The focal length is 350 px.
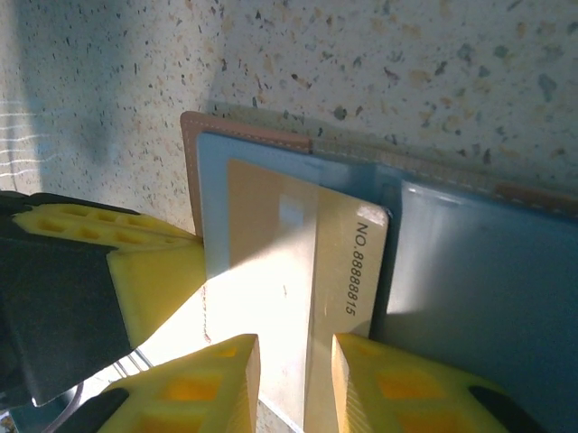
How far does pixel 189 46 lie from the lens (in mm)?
119

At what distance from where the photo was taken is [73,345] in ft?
0.36

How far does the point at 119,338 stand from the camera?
11.3 centimetres

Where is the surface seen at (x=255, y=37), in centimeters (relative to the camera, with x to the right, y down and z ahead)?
(-1.0, -5.1, 9.9)

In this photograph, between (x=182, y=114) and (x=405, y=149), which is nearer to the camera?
(x=405, y=149)

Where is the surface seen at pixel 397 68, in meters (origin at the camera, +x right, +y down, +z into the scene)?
(0.023, -0.032, 0.075)

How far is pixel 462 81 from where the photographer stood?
0.220ft

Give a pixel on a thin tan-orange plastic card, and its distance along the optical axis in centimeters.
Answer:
(316,262), 9.4 centimeters

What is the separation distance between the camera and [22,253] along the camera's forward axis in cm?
9.8

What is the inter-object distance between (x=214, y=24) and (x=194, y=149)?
43 mm

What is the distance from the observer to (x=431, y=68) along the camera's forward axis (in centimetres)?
7.0

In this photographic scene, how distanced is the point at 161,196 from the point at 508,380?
0.14 meters

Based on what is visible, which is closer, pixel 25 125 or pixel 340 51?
pixel 340 51

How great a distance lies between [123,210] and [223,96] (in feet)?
0.23

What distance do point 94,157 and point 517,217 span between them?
0.21m

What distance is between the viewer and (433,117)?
0.07 meters

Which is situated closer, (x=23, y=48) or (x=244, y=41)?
(x=244, y=41)

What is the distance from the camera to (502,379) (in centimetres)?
6.9
